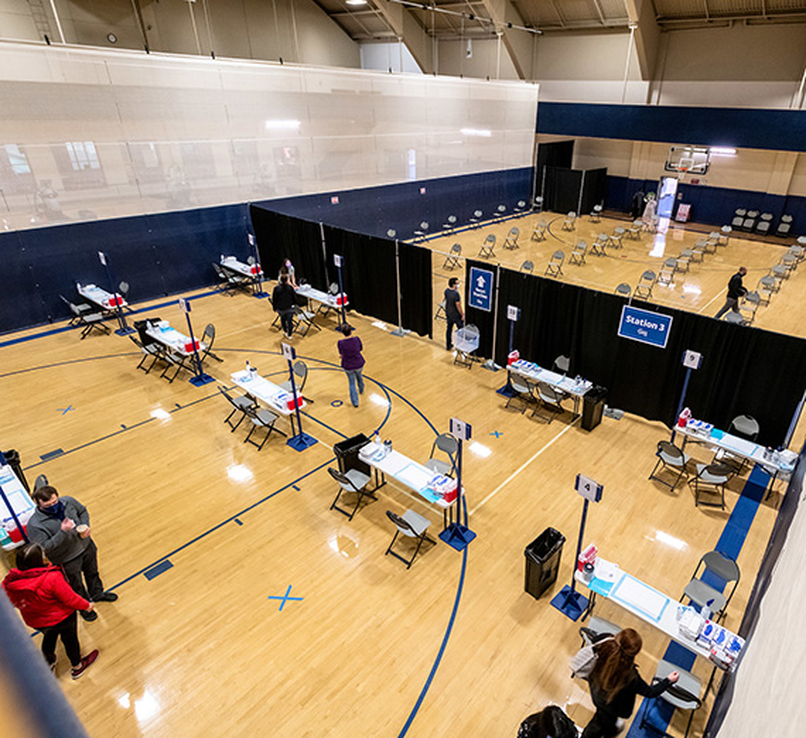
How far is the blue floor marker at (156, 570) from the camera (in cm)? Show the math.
Opposite edges: (144, 577), (171, 561)
Actual size across the view ≈ 38.9 cm
Apparent size = √((171 − 144)² + (577 − 561)²) = 31 px
Focal length ≈ 530 px
Distance = focal length × actual size / apparent size = 530 × 38.9 / 31 = 665.1 cm
